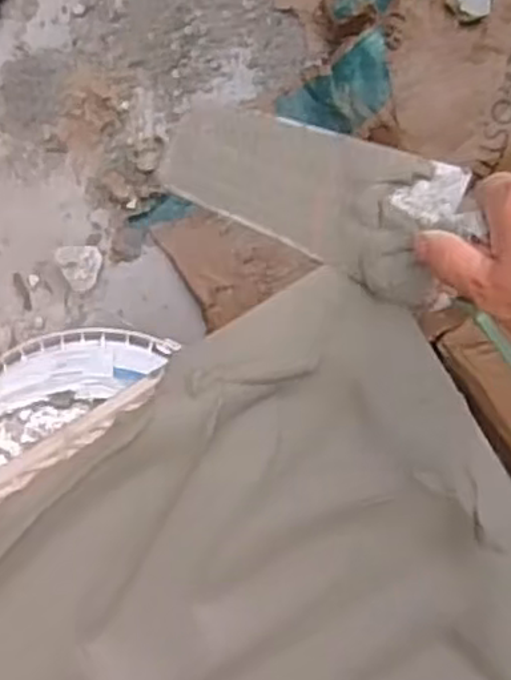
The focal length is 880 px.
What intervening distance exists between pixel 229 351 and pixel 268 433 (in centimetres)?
5.4

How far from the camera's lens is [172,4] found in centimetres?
90.1

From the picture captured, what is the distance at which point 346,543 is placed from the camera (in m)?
0.544

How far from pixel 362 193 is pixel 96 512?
0.798ft

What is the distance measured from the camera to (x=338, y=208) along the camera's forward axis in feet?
1.764

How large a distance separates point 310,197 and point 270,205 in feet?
0.088

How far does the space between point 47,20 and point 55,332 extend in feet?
1.073

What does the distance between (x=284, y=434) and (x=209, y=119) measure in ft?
0.678

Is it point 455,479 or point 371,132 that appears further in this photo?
point 371,132

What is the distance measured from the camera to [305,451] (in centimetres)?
53.7

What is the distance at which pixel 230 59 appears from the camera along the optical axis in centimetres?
91.6

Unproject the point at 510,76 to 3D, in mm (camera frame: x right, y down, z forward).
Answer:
(274, -285, 950)

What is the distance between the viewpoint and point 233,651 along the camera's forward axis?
53.7 cm

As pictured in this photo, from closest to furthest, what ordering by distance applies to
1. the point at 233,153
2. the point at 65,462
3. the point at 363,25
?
the point at 65,462
the point at 233,153
the point at 363,25

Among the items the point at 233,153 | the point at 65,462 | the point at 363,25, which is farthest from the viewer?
the point at 363,25

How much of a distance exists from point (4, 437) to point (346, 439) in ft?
0.676

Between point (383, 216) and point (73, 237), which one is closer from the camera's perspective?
point (383, 216)

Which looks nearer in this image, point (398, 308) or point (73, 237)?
point (398, 308)

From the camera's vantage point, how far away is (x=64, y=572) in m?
0.507

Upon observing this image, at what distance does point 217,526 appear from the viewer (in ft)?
1.726

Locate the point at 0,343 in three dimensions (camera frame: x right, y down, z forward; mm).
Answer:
(-264, 4, 899)

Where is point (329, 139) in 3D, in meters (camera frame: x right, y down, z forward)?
(0.046, -0.125, 0.542)

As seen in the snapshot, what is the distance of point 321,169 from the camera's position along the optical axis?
544 mm
